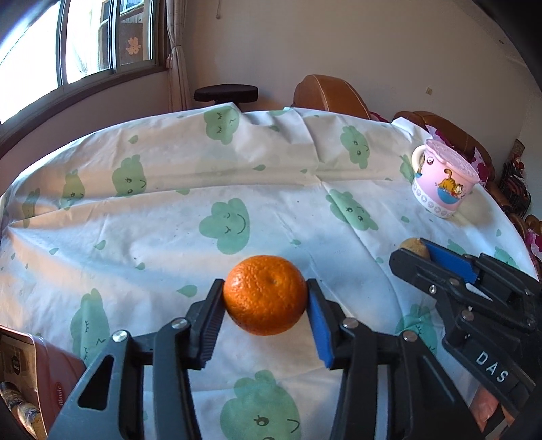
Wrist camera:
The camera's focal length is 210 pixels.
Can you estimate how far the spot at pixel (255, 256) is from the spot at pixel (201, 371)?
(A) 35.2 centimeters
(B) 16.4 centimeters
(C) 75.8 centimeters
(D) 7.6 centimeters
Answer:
D
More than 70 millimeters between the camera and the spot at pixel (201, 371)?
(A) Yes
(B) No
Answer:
A
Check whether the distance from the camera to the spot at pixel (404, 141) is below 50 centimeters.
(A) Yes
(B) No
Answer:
A
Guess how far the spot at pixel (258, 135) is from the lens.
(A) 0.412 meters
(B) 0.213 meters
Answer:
B
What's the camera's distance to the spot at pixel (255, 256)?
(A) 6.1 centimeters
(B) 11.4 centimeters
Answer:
B
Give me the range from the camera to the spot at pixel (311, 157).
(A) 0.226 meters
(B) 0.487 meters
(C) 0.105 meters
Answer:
A
